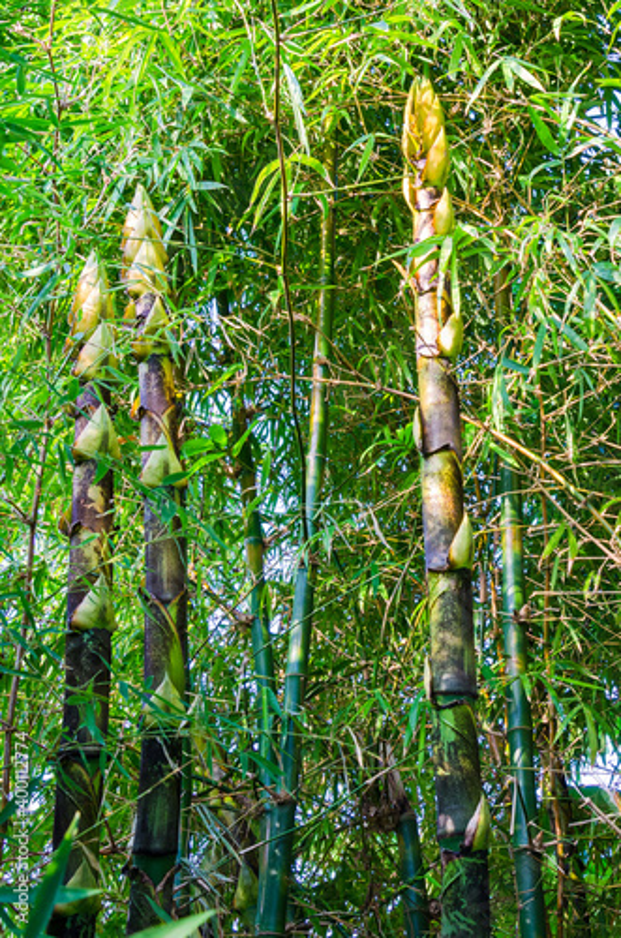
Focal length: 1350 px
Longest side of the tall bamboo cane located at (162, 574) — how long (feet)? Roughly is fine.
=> Roughly 6 ft at its longest.
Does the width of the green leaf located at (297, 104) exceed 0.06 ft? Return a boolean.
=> True
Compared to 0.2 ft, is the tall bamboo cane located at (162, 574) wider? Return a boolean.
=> True
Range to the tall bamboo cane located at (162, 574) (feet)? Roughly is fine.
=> The tall bamboo cane located at (162, 574) sits about 11 ft away.
